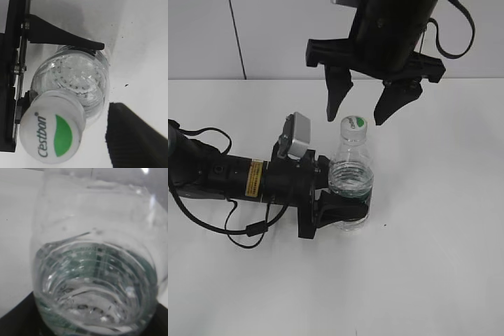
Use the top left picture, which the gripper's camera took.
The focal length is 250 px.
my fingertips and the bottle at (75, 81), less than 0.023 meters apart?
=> nope
